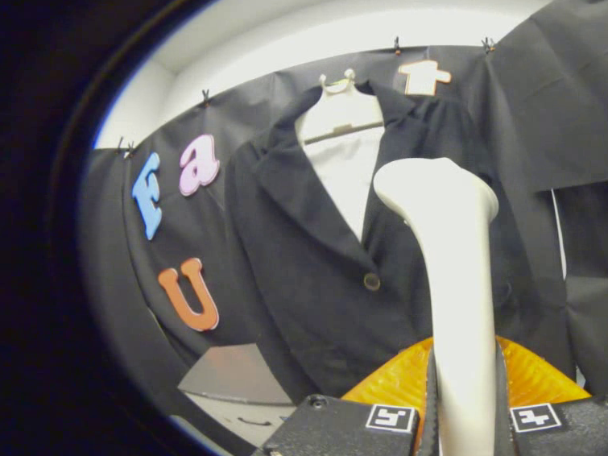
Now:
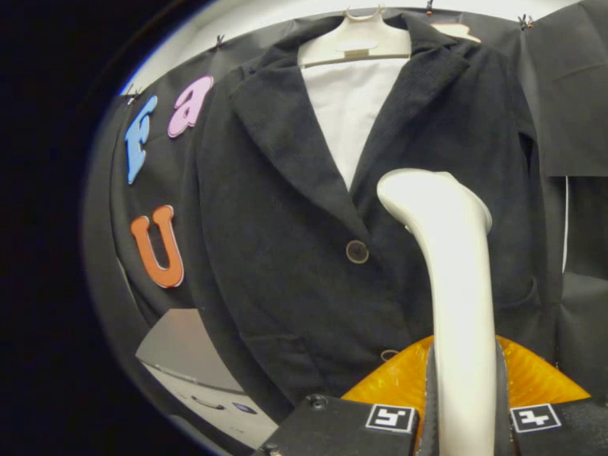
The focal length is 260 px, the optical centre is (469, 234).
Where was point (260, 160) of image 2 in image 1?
[291, 225]
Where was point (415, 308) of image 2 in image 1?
[419, 319]
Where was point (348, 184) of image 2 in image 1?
[359, 236]
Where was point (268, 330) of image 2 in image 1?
[314, 344]
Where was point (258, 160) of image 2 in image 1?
[290, 225]
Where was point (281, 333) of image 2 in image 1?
[324, 344]
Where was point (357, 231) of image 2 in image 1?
[369, 268]
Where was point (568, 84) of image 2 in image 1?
[535, 102]
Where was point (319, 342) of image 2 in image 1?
[353, 348]
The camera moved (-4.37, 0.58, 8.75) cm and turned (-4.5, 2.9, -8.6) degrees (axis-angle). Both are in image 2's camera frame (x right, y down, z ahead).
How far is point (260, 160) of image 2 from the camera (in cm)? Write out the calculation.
In image 1: (291, 225)
Lens distortion: too large to triangulate
Depth: about 15.4 cm
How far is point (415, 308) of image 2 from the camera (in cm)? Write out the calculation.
In image 1: (419, 319)
Lens distortion: too large to triangulate
Depth: about 21.8 cm
